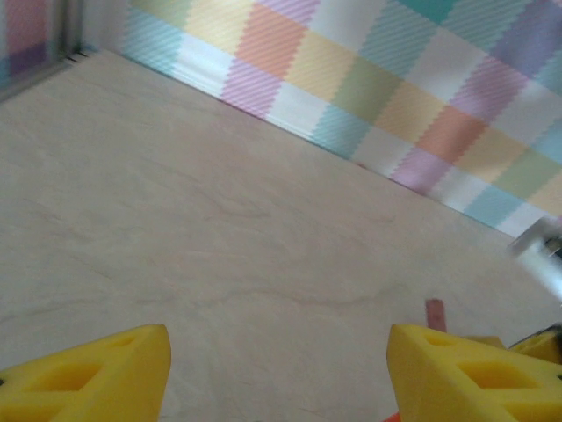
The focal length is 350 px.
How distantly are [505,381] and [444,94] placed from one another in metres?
0.59

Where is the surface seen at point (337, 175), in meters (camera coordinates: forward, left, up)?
(0.586, -0.105, 0.062)

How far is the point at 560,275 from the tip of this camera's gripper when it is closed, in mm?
153

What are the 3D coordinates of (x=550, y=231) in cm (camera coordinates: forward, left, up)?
(16.6, -13.3, -0.9)

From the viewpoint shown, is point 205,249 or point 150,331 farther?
point 205,249

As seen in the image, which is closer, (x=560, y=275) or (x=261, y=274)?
(x=560, y=275)

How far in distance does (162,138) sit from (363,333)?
34.4 centimetres

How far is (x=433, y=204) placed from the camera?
66.9 cm

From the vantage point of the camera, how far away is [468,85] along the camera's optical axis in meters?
0.55

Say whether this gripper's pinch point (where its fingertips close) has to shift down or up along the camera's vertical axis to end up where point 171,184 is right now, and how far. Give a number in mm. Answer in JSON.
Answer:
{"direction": "up", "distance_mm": 68}

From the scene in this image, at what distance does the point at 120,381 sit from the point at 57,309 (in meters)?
0.23

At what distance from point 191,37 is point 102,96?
7.04 inches

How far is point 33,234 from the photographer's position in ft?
0.95

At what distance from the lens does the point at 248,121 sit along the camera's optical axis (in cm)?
58.8

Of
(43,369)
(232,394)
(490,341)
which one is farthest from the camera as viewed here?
(490,341)

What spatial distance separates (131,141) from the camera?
42.5 centimetres

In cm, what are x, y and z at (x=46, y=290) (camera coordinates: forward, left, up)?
(26.1, 17.6, -6.0)

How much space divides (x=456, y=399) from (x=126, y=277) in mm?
287

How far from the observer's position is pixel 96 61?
0.52m

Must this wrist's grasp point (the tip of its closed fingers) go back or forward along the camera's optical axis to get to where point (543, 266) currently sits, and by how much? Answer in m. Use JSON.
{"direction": "forward", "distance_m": 0.074}

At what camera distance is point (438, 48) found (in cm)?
52.5

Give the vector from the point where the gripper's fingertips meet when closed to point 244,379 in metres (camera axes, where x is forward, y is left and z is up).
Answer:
(0.185, 0.026, -0.100)

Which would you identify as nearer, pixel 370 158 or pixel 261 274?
pixel 261 274

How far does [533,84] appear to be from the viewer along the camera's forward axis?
54.2 centimetres

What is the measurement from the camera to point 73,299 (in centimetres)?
26.5

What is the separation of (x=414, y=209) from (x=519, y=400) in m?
0.60

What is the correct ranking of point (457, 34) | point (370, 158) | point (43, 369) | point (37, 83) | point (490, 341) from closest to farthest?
point (43, 369), point (490, 341), point (37, 83), point (457, 34), point (370, 158)
